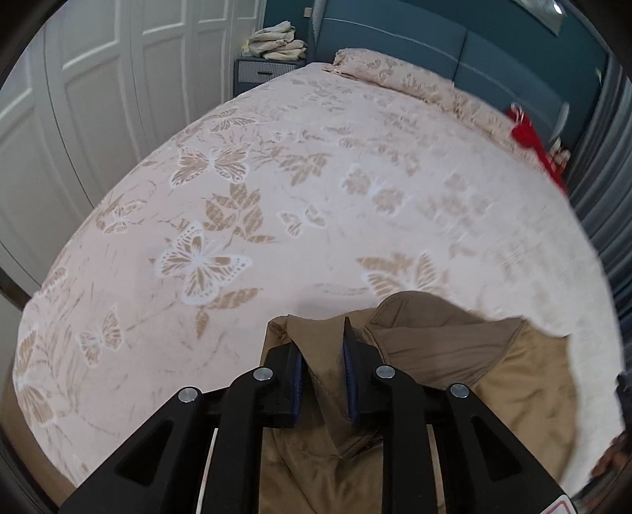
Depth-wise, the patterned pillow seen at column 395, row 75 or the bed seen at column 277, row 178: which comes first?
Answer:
bed
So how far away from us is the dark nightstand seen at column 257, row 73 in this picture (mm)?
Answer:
1216
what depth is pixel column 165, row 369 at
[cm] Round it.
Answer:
19
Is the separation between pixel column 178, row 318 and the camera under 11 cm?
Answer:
no
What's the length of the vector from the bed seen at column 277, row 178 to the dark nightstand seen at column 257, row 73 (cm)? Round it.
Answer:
144
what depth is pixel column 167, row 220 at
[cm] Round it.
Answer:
29
